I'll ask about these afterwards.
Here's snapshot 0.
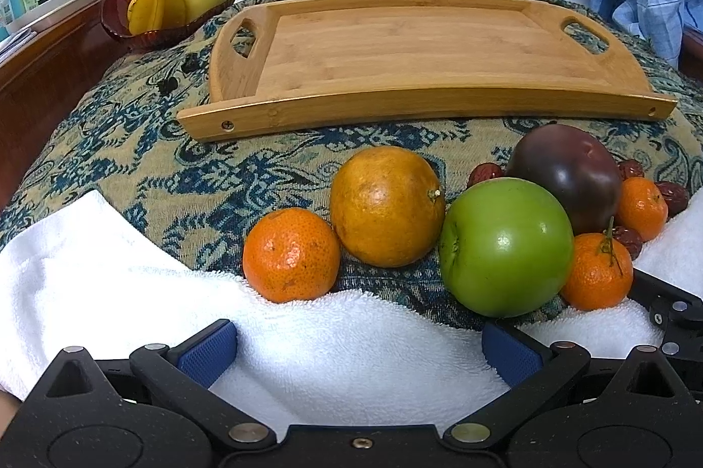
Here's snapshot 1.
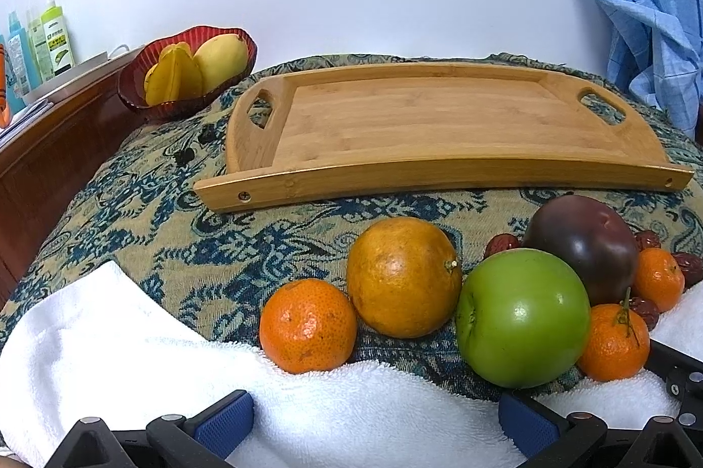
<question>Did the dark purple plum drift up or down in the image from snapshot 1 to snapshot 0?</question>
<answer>up</answer>
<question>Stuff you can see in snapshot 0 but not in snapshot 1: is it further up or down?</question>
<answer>down</answer>
